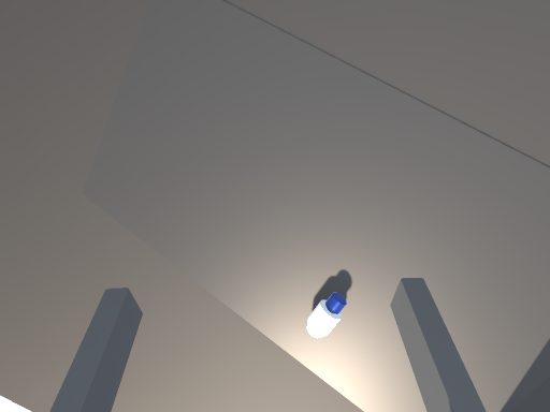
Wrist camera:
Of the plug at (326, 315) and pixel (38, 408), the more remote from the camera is pixel (38, 408).
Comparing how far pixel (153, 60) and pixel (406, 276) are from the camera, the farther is pixel (153, 60).
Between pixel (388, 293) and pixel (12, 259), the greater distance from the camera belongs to pixel (12, 259).
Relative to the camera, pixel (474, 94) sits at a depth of 20.2 cm.
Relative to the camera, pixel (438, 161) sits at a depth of 21.3 cm.
